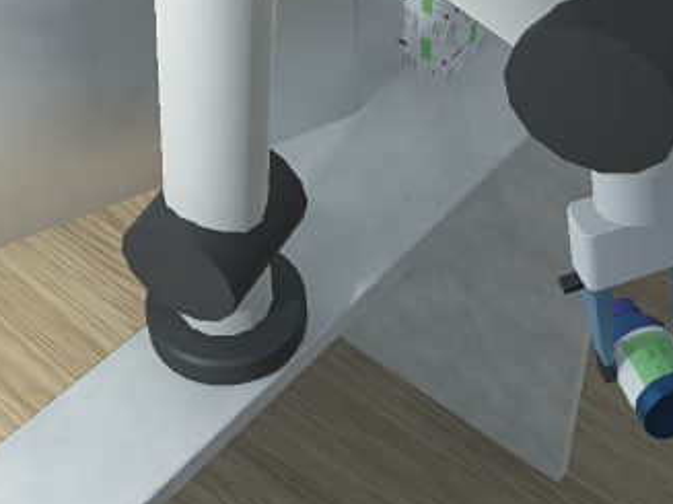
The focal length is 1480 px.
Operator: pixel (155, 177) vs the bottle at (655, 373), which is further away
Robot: Pixel (155, 177)
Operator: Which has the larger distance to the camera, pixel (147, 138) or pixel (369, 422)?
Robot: Pixel (369, 422)
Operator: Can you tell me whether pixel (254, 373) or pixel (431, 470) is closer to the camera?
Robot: Pixel (254, 373)
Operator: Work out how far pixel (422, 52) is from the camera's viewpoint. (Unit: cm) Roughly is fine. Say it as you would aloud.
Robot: One hundred forty-five centimetres
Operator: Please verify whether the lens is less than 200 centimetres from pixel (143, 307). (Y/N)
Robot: Y
